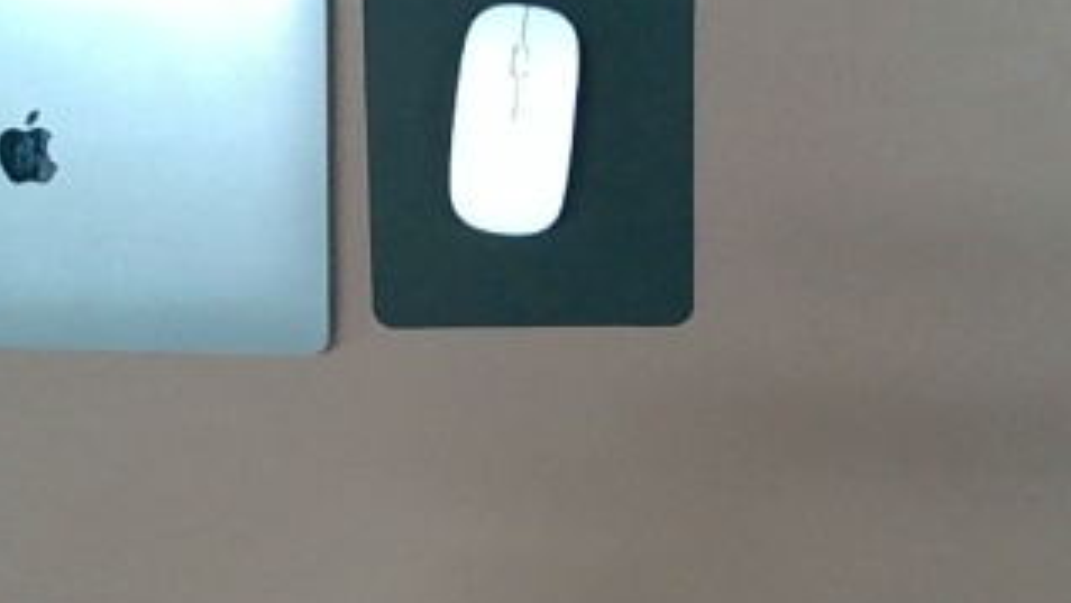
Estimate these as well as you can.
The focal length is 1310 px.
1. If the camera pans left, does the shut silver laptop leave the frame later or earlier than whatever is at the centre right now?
later
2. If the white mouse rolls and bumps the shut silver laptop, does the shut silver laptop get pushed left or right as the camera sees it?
left
